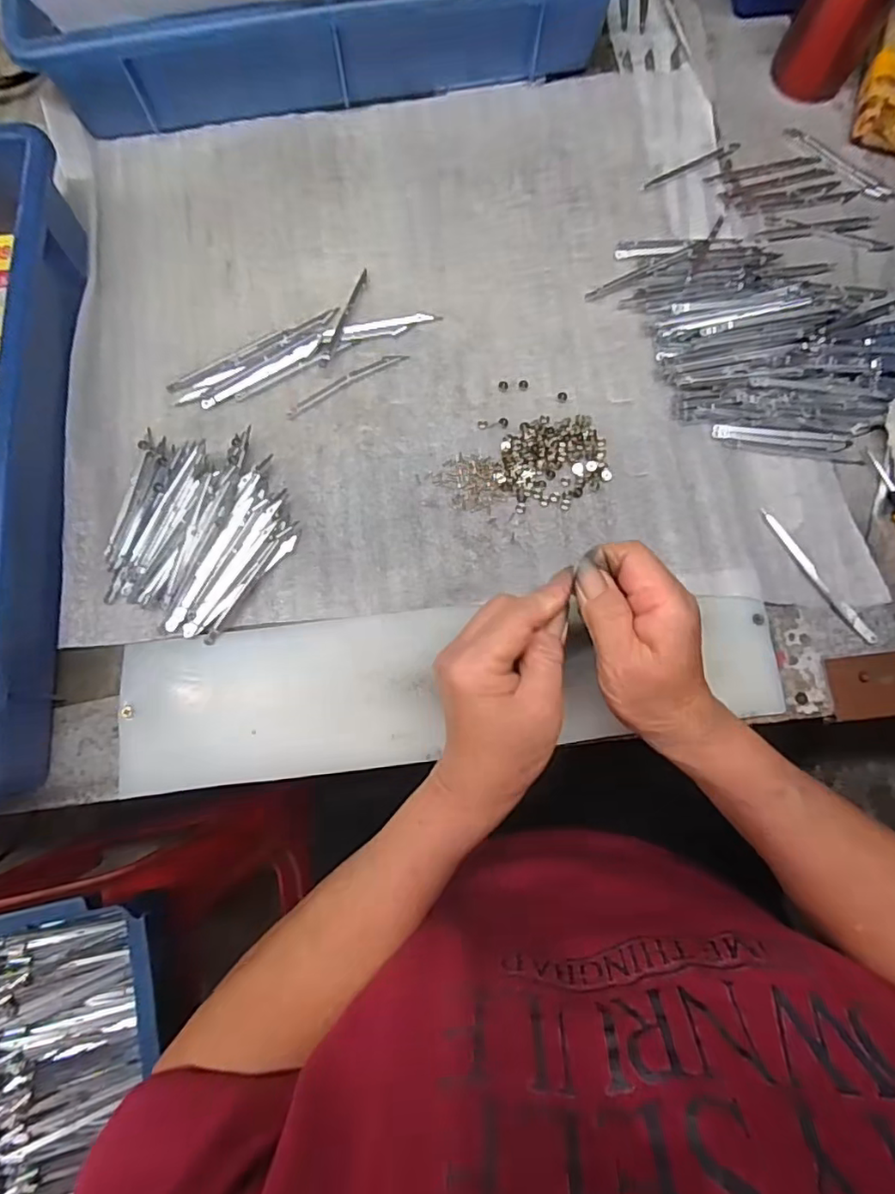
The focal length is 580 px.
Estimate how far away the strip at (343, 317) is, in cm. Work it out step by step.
Edges: (368, 276), (319, 366)
Physical size ≈ 7.4 cm
Apparent size = √((368 - 319)² + (366 - 276)²) = 102 px
Distance from the camera = focal length · physical size / apparent size = 580 · 7.4 / 102 = 42.1 cm
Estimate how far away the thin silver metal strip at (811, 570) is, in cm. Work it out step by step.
Edges: (761, 514), (873, 645)
Physical size ≈ 11.4 cm
Apparent size = √((873 - 761)² + (645 - 514)²) = 172 px
Distance from the camera = focal length · physical size / apparent size = 580 · 11.4 / 172 = 38.4 cm
